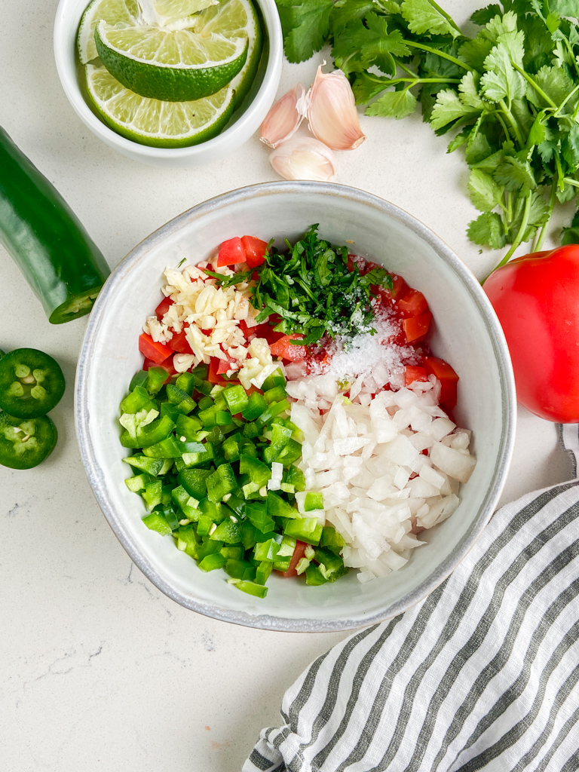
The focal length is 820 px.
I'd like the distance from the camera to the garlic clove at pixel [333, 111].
11.9 inches

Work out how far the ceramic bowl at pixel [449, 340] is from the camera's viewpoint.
11.4 inches

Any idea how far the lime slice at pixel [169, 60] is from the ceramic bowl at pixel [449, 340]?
5.3 inches

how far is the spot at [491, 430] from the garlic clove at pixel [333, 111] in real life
5.1 inches

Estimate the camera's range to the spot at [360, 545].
11.2 inches

